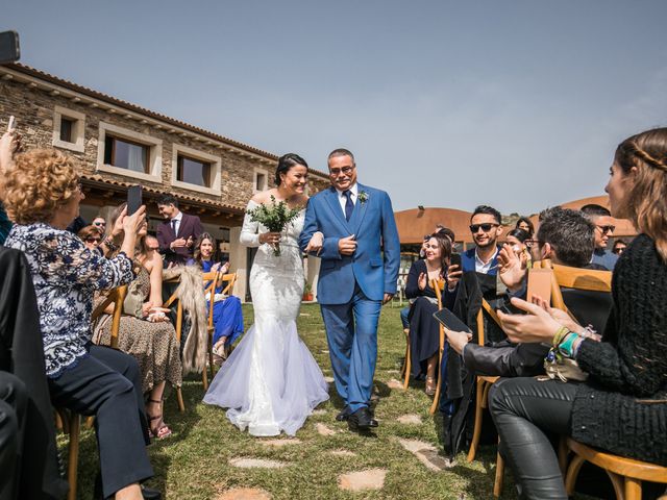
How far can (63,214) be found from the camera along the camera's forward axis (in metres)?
2.21

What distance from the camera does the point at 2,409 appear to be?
1368mm

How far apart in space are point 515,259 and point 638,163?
1.04m

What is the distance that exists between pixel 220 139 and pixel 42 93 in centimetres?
615

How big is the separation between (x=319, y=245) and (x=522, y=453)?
2310mm

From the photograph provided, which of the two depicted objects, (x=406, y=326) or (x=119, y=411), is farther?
(x=406, y=326)

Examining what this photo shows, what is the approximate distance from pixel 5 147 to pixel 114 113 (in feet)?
45.3

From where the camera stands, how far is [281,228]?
3904 mm

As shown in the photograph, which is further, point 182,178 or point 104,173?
point 182,178

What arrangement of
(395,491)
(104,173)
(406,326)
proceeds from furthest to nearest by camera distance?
(104,173) > (406,326) > (395,491)

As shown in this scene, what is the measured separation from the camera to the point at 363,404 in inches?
137

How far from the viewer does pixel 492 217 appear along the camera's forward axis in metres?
4.23

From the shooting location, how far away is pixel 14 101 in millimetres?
12133

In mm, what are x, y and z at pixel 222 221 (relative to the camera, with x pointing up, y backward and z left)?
(1126, -17703, 4360)

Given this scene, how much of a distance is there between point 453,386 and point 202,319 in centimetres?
257

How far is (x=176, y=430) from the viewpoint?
345 centimetres

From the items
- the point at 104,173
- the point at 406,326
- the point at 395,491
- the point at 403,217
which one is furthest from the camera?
the point at 403,217

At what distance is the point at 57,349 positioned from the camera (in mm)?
2023

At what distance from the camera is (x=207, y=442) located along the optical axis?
3193 mm

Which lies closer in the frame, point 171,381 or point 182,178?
point 171,381

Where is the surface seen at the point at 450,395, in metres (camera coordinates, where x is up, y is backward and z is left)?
(-0.95, -2.96, -0.77)

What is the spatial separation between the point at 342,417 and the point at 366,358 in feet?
1.74

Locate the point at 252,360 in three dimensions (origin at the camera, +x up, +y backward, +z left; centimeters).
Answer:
(-96, -388, 70)
